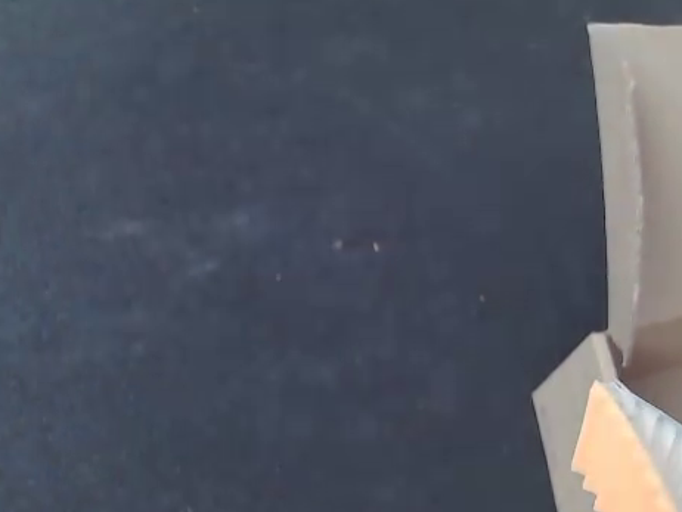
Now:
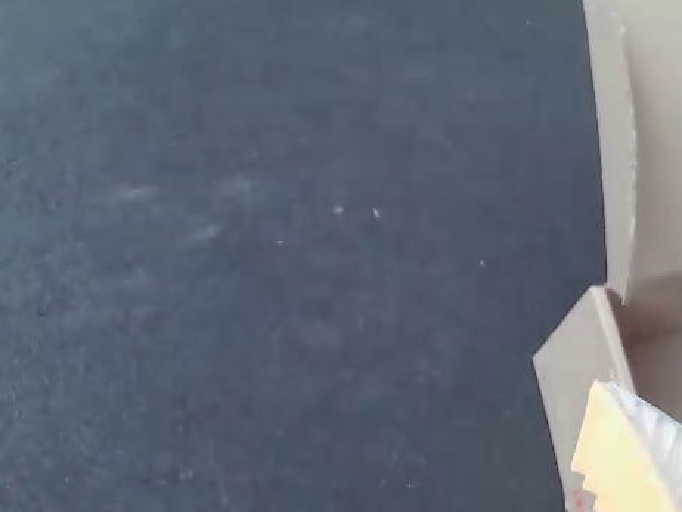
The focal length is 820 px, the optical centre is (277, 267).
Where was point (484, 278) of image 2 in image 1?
[484, 311]
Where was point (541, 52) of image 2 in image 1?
[543, 73]
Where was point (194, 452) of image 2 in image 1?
[192, 490]
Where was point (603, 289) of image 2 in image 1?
[603, 336]
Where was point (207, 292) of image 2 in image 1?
[204, 329]
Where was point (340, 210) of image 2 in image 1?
[339, 243]
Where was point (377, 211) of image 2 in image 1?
[376, 245]
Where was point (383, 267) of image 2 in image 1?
[381, 302]
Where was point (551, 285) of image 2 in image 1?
[551, 318]
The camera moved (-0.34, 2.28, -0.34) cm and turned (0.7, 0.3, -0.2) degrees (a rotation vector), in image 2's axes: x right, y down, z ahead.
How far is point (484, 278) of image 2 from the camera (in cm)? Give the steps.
Same point in image 1: (484, 311)
Lens distortion: too large to triangulate
Estimated depth ≈ 41.3 cm
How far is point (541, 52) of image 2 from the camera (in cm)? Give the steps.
Same point in image 1: (543, 73)
Lens distortion: too large to triangulate
Estimated depth ≈ 48.8 cm
